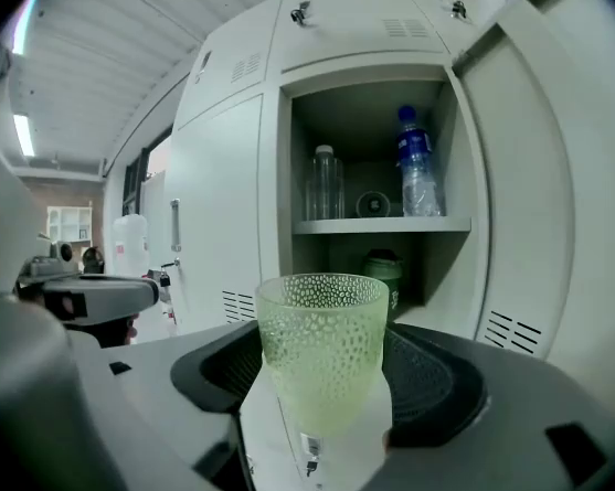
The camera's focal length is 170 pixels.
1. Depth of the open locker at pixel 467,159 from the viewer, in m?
The open locker at pixel 467,159 sits about 0.155 m away.
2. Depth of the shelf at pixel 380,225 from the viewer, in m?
The shelf at pixel 380,225 sits about 0.218 m away.
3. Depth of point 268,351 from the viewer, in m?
Point 268,351 sits about 0.074 m away.
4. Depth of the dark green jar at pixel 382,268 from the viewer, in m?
The dark green jar at pixel 382,268 sits about 0.303 m away.
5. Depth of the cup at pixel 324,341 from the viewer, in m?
The cup at pixel 324,341 sits about 0.060 m away.
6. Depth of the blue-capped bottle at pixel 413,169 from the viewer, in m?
The blue-capped bottle at pixel 413,169 sits about 0.248 m away.
